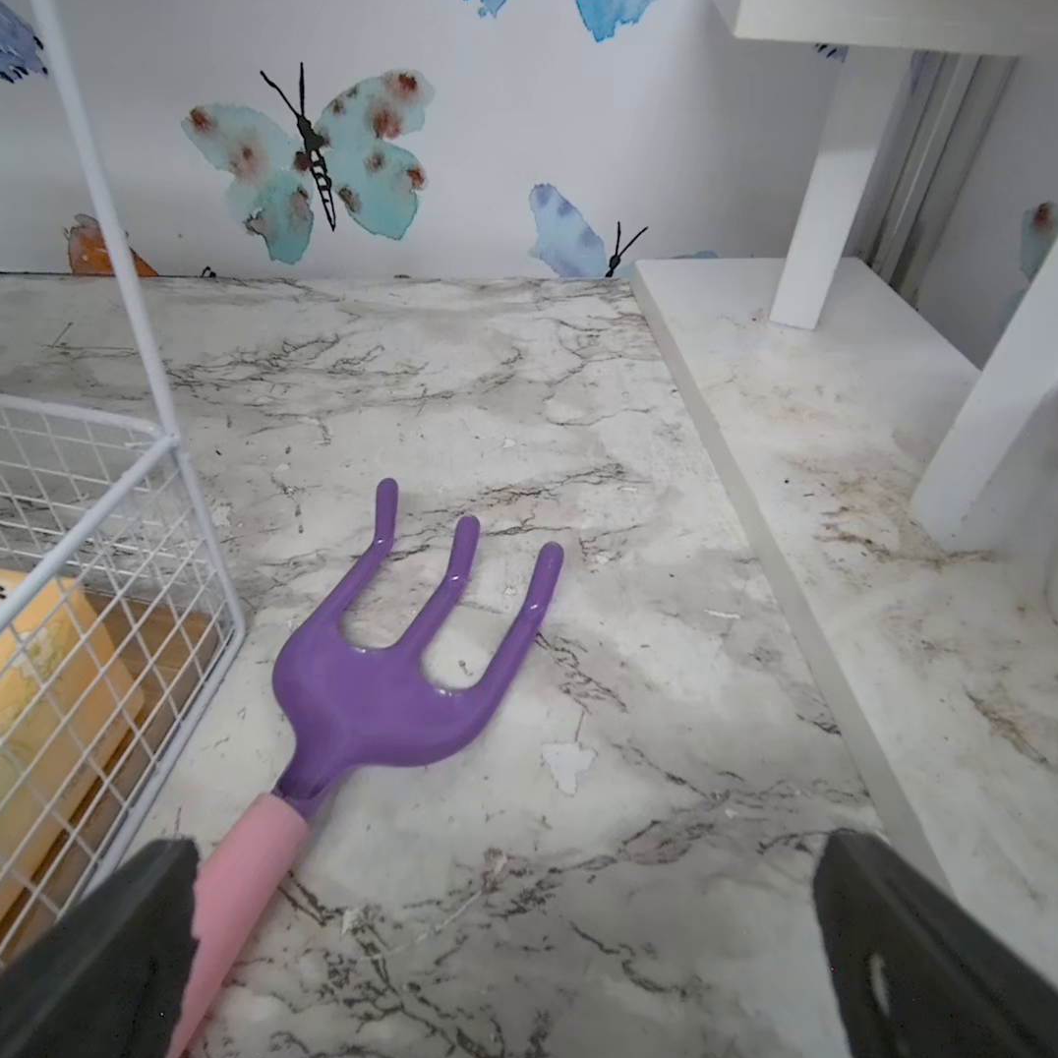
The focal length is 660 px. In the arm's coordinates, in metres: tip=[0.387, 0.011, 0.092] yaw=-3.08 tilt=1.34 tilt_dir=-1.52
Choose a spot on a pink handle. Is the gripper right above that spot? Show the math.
Pink handle: pixel (242, 875)
Where the gripper would land: (481, 1053)
Offset right in the picture: about -0.057 m
Offset up in the picture: about 0.028 m
Picture right, in the arm's axes = (cos(yaw), sin(yaw)) = (cos(-3.08), sin(-3.08)) = (-0.998, -0.062)
Picture up, in the arm's axes = (-sin(yaw), cos(yaw)) = (0.062, -0.998)
Move = offset right * picture right + offset up * picture up = -0.057 * (-0.998, -0.062) + 0.028 * (0.062, -0.998) = (0.059, -0.024) m
Target = tip + move = (0.387, 0.011) + (0.059, -0.024) = (0.446, -0.013) m
Distance to move = sqrt(0.059^2 + (-0.024)^2) = 0.064 m
Lined up (within 0.02 m)? 0.064 >= 0.02, so no
